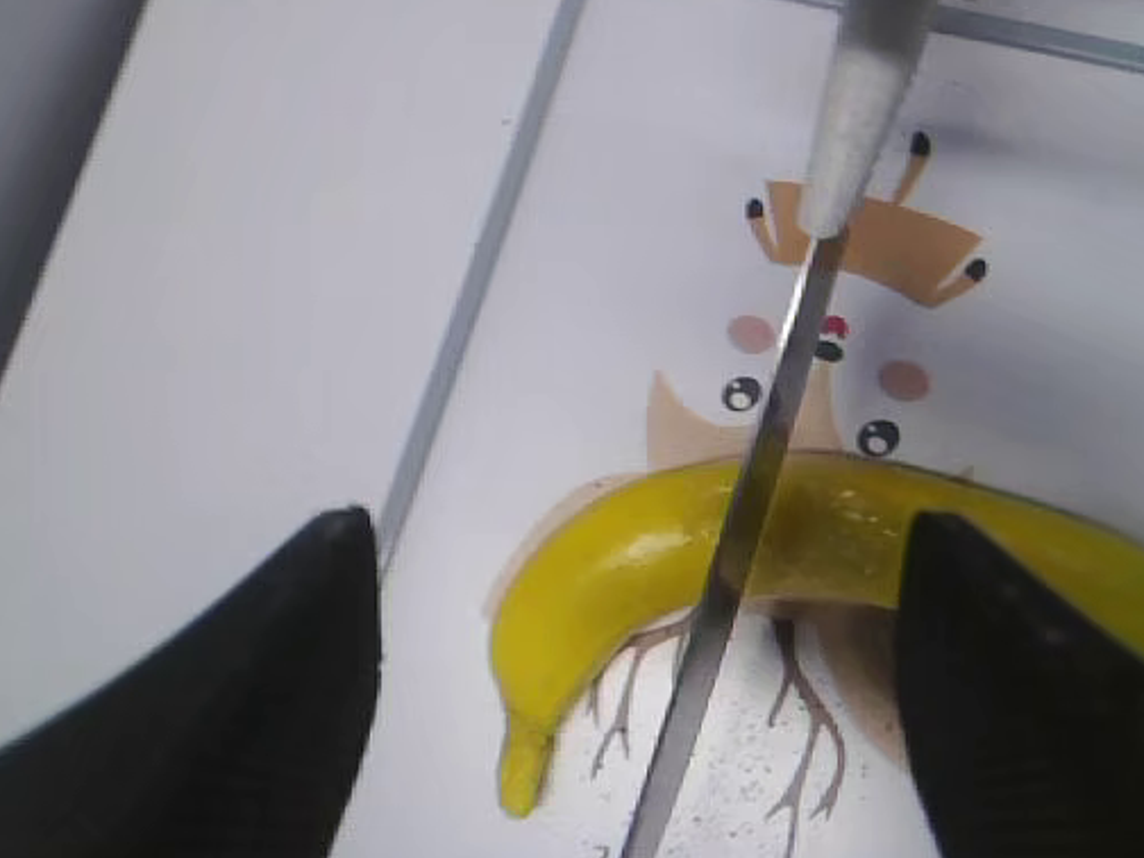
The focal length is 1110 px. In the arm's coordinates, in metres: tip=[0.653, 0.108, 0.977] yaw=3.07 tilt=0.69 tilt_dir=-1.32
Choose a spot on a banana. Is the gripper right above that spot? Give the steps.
Banana: at (627, 561)
Going straight down, the gripper lands at: (802, 620)
Error right in the image ≈ -0.039 m
Error up in the image ≈ 0.013 m
Image right, in the arm's axes = (cos(yaw), sin(yaw)) = (cos(3.07), sin(3.07)) = (-0.997, 0.072)
Image up, in the arm's axes = (-sin(yaw), cos(yaw)) = (-0.072, -0.997)
Move = error right · image right + error up · image up = -0.039 · (-0.997, 0.072) + 0.013 · (-0.072, -0.997) = (0.038, -0.016) m
New position = tip + move = (0.653, 0.108) + (0.038, -0.016) = (0.691, 0.092) m
Length of the move = √(0.038² + (-0.016)²) = 0.041 m
Lined up (within 0.02 m)? 0.041 ≥ 0.02, so no
